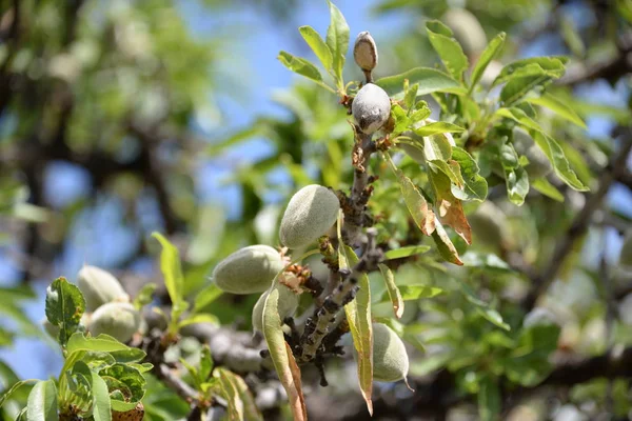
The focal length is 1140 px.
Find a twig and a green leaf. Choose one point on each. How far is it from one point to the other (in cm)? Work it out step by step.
Twig: at (335, 303), depth ≈ 46.7 cm
Green leaf: at (361, 329), depth ≈ 48.3 cm
Offset in the image plane ≈ 1.7 cm
Depth offset = 48.3 - 46.7 = 1.6 cm
Distance = √(offset in the image plane² + depth offset²) = √(1.7² + 1.6²) = 2.3 cm
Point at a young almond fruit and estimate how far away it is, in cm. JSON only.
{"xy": [249, 269], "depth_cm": 52.1}
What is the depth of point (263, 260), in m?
0.52
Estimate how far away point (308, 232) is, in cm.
49.1
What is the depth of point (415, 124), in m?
0.51
